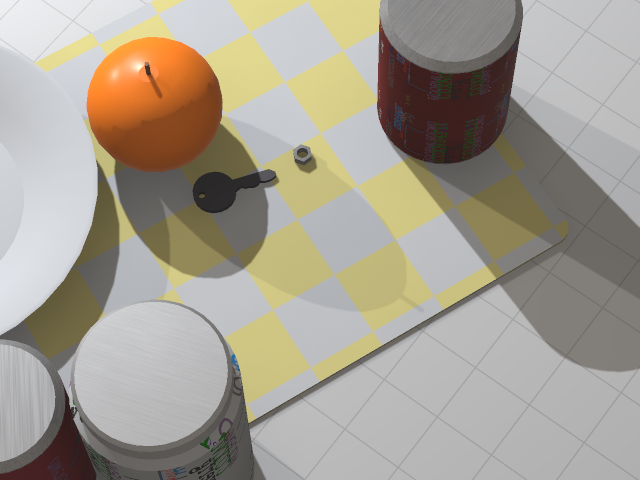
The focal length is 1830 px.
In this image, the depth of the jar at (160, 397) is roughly 81.6 centimetres.
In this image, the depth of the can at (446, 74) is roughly 93.2 centimetres.
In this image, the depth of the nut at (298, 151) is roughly 102.9 centimetres.
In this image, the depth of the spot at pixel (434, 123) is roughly 98.0 centimetres.
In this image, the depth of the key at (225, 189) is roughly 101.9 centimetres.
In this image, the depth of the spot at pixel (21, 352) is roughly 85.2 centimetres.
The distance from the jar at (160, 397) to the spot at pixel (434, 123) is 24.9 centimetres.
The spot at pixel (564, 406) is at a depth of 96.8 centimetres.
